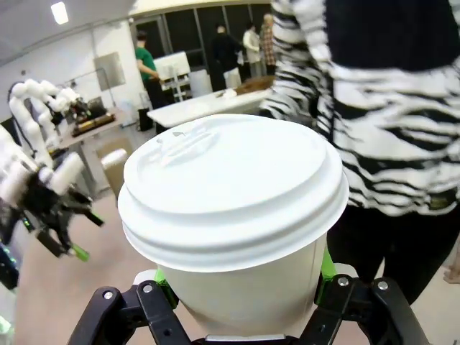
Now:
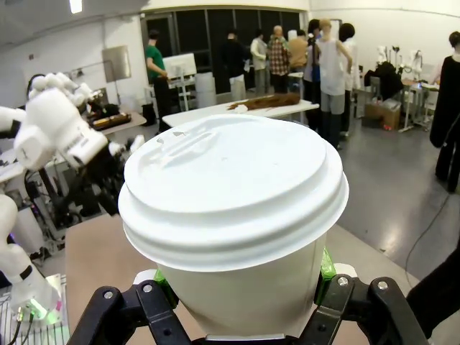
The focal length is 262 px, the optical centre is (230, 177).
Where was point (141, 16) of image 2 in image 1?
[130, 21]
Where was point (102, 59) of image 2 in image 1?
[94, 67]
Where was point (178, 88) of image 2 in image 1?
[173, 88]
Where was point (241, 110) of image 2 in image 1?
[229, 95]
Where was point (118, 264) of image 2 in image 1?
[68, 269]
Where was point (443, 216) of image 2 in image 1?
out of view
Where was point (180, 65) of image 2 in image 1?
[173, 65]
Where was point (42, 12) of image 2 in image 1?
[30, 27]
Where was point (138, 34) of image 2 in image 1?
[128, 39]
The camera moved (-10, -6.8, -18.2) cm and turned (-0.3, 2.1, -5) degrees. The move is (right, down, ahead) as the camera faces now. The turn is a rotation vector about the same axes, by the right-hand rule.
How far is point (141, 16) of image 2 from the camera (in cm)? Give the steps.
Match in image 1: (130, 21)
Lens distortion: too large to triangulate
Depth ≈ 524.1 cm
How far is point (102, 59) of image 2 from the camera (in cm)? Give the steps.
Match in image 1: (94, 67)
Lens distortion: too large to triangulate
Depth ≈ 517.9 cm
